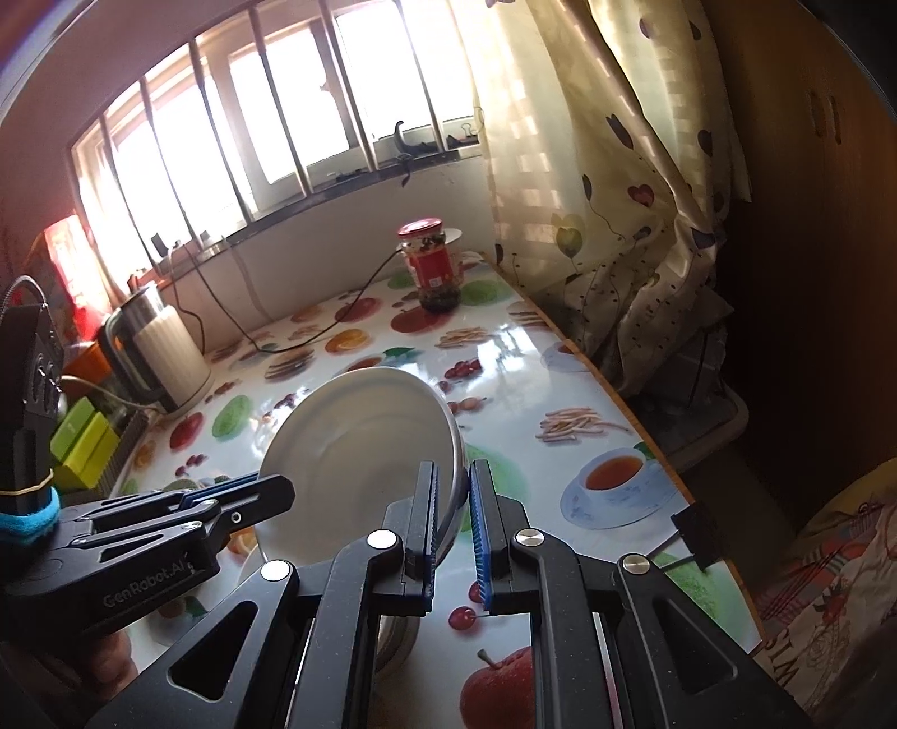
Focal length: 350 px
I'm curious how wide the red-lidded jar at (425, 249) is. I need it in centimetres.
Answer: Approximately 6.3 centimetres.
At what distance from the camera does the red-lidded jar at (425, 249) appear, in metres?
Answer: About 0.456 metres.
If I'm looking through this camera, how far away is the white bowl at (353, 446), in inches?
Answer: Looks like 6.4 inches.
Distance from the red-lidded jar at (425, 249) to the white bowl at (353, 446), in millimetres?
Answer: Around 364 millimetres.
